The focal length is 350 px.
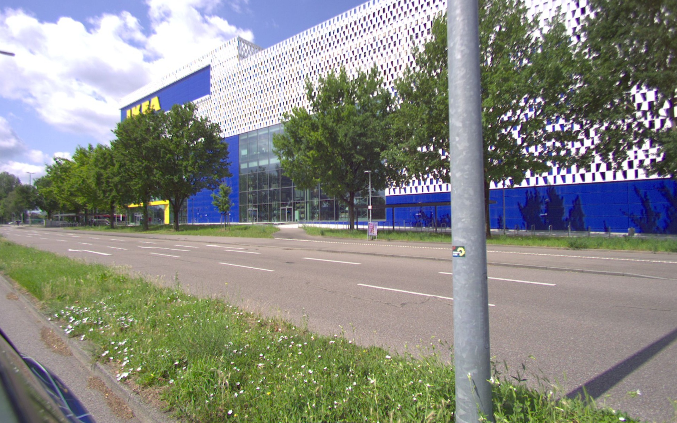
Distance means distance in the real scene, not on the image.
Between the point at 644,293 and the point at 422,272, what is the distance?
501 cm

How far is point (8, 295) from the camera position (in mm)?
7092

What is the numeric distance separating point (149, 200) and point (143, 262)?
44233 mm

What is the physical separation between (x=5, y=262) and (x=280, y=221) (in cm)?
4318

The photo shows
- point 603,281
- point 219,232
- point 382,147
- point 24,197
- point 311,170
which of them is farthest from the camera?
point 24,197

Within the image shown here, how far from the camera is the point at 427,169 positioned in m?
25.9

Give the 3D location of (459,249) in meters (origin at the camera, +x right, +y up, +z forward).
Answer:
(6.38, -1.92, 17.83)

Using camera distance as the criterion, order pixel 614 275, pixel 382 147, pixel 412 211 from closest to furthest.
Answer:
pixel 614 275 → pixel 382 147 → pixel 412 211

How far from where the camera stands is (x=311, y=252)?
60.5 ft

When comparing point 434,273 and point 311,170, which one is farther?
point 311,170

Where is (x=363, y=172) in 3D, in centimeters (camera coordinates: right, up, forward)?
(248, 305, 2930)

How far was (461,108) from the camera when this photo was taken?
6.48ft

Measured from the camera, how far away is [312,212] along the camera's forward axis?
72894mm

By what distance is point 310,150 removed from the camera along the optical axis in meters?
27.1

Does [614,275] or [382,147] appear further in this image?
[382,147]

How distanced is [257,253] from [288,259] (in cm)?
365

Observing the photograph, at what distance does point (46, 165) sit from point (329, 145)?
60.4 meters

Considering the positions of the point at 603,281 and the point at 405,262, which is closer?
the point at 603,281

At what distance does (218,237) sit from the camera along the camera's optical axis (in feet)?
104

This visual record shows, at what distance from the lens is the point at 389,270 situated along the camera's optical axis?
1093cm

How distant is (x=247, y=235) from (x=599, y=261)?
2516 centimetres

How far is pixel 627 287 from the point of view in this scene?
818cm

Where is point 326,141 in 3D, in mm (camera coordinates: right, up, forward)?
(-470, 4847, 25530)
